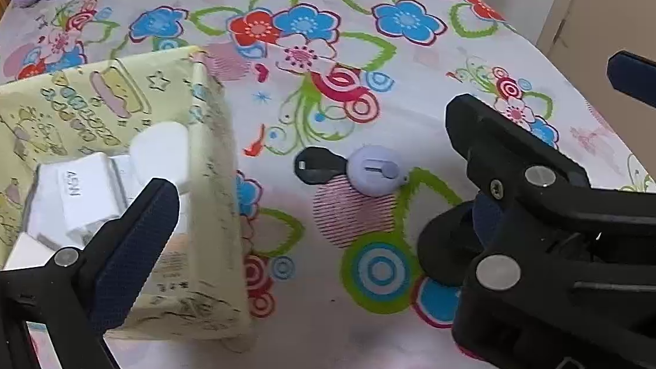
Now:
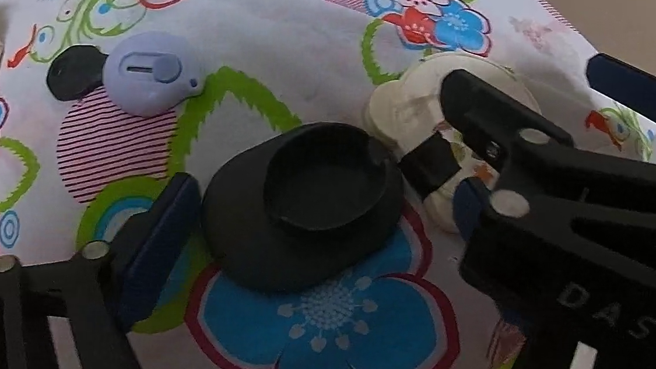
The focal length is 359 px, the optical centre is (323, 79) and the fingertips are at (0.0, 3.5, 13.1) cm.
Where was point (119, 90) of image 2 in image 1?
[360, 181]
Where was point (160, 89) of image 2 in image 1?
[387, 182]
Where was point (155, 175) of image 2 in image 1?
[388, 230]
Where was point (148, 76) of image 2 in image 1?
[379, 174]
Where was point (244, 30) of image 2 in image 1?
[426, 143]
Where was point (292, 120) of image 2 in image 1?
[458, 199]
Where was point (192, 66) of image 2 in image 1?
[403, 168]
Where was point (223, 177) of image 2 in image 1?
[428, 229]
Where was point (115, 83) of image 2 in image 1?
[357, 177]
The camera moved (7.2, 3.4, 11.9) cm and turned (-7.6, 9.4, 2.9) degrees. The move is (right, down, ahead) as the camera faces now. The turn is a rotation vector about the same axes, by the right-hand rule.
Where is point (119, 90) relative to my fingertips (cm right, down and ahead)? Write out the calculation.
Same point in image 1: (360, 181)
Lens distortion: too large to triangulate
Depth by eye ≈ 12.8 cm
Right of the camera ≈ -8.2 cm
Down from the camera ≈ 0.4 cm
From the fingertips = (right, down, depth) - fingertips = (-8.2, 0.4, 12.8) - (0.0, 3.5, 13.1) = (-8.2, -3.1, -0.3) cm
Between the fingers? no
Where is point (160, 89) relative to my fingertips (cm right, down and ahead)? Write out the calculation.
Same point in image 1: (387, 182)
Lens distortion: too large to triangulate
Depth by eye ≈ 13.2 cm
Right of the camera ≈ -6.4 cm
Down from the camera ≈ 0.4 cm
From the fingertips = (right, down, depth) - fingertips = (-6.4, 0.4, 13.2) - (0.0, 3.5, 13.1) = (-6.4, -3.1, 0.1) cm
Between the fingers? no
